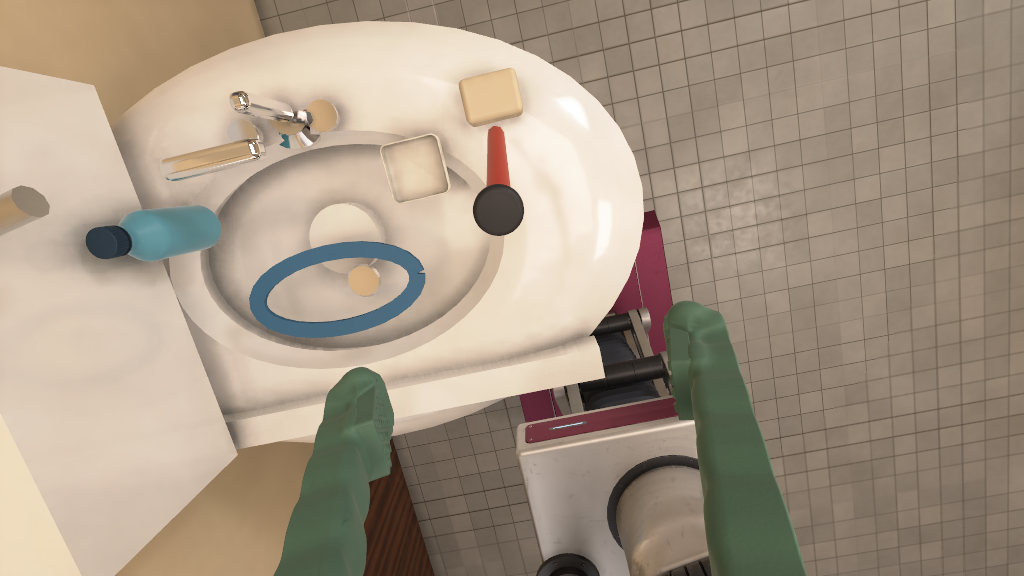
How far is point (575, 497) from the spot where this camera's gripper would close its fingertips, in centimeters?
54.4

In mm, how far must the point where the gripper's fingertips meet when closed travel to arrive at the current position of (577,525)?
573

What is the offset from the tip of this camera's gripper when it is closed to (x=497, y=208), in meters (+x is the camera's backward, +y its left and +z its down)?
(-0.164, 0.014, -0.082)

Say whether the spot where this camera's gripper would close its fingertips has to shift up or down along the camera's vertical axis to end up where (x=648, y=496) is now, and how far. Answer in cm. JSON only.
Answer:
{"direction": "down", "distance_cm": 22.5}

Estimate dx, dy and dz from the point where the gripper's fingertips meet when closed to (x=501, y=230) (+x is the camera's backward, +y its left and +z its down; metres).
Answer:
(-0.170, 0.012, -0.068)

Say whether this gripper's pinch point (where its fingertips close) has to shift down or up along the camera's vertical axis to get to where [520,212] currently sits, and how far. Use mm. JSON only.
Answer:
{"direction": "up", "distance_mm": 80}

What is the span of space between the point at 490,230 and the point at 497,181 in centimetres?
5.5

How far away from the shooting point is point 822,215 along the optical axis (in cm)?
159.9

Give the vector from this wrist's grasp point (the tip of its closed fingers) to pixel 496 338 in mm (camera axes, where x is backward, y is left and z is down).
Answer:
(-611, 29, 54)

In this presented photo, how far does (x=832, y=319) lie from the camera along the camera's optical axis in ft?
5.508

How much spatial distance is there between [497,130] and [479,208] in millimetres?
236

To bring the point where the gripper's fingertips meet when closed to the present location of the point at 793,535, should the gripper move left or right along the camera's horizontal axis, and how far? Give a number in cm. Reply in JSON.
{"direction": "right", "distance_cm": 3.6}

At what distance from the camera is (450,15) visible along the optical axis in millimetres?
1490

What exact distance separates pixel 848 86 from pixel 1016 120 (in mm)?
542

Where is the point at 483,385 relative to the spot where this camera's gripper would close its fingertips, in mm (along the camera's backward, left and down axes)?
(-593, 49, 126)

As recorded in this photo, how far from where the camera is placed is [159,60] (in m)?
1.025

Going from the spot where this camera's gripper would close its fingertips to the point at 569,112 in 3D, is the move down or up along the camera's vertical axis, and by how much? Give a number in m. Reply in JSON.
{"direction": "up", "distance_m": 0.282}

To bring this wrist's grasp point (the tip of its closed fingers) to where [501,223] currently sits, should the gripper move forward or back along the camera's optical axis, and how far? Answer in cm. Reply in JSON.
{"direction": "forward", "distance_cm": 16.8}

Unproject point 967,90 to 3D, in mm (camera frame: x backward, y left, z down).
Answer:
(-1501, -1408, -611)

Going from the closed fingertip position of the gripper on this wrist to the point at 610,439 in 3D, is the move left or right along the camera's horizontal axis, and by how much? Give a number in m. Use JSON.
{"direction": "right", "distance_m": 0.123}
